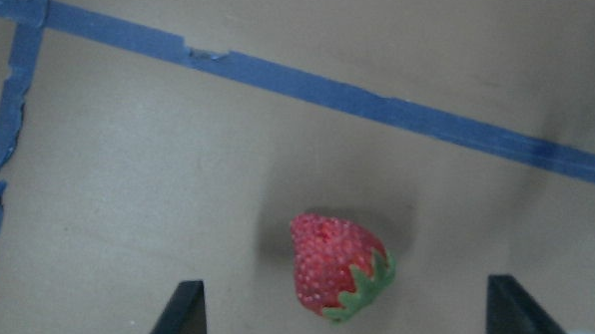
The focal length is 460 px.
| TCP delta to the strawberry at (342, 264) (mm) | left by 1, up by 16, back by 18 |
